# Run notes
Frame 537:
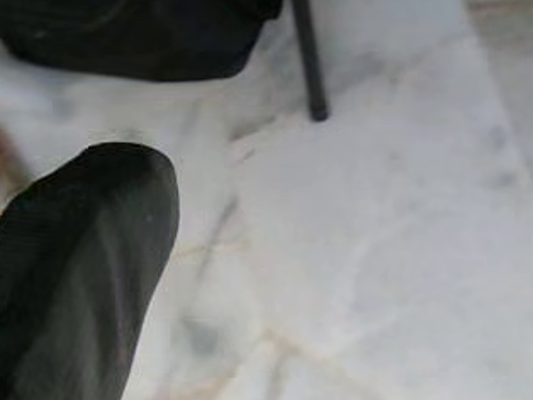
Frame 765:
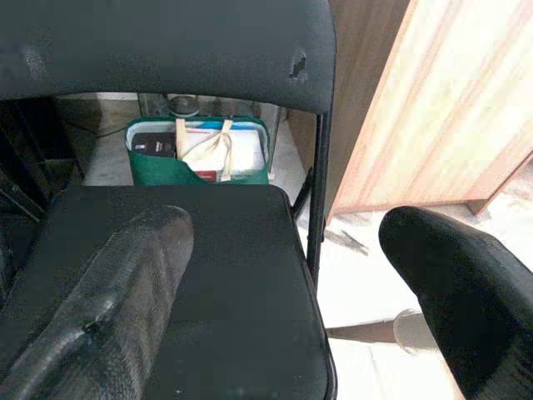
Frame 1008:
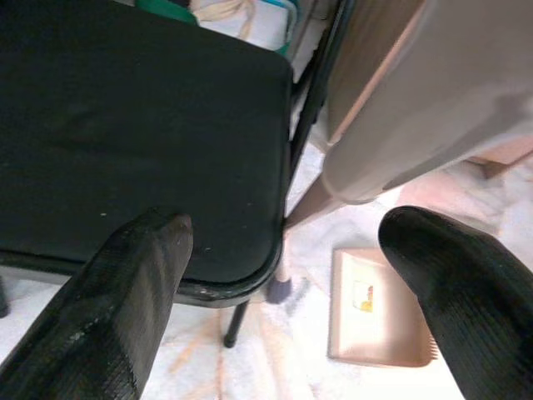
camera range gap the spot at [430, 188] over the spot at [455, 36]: 37 in
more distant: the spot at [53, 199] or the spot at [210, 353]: the spot at [210, 353]
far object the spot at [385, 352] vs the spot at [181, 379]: the spot at [385, 352]
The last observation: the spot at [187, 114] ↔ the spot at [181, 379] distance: 20 in
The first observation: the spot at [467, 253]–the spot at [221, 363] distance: 11 in
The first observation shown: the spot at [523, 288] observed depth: 26 in
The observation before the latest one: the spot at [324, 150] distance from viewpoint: 18 in
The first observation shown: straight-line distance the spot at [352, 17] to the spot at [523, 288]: 14 in
